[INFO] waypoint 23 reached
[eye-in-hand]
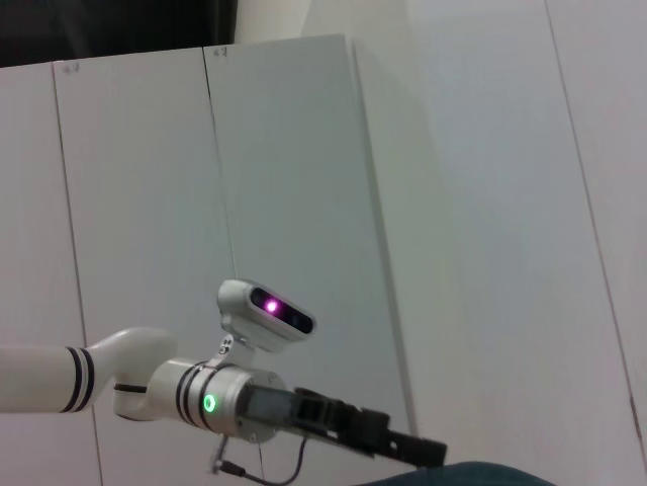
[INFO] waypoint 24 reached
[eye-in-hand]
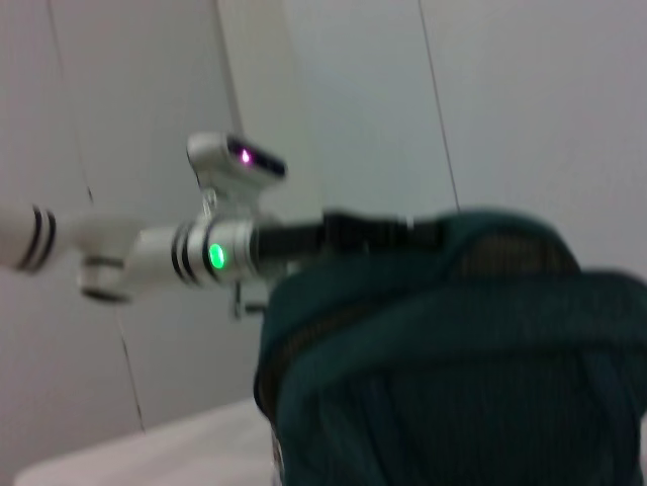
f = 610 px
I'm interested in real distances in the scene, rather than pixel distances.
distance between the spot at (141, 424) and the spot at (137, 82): 0.7 metres
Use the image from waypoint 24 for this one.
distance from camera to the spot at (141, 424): 1.3 metres
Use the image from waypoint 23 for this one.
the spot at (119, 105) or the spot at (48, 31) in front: the spot at (119, 105)
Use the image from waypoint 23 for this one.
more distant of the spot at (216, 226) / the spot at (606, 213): the spot at (216, 226)
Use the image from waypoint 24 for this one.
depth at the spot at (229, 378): 1.4 metres
